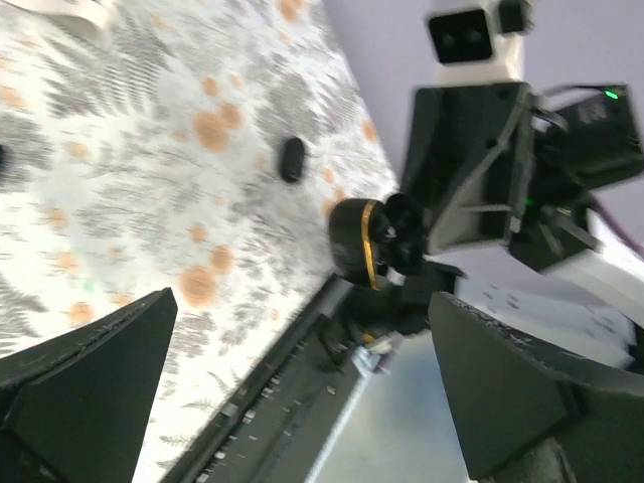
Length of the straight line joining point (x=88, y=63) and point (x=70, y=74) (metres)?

The distance is about 0.022 metres.

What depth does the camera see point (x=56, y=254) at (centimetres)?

It's roughly 32.5 centimetres from the lens.

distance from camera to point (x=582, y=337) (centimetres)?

Somewhere near 48.5 centimetres.

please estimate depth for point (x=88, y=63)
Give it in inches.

Depth: 14.7 inches.

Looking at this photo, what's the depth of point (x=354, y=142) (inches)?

Estimated at 28.4 inches.

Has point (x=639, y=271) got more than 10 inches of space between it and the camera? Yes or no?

yes

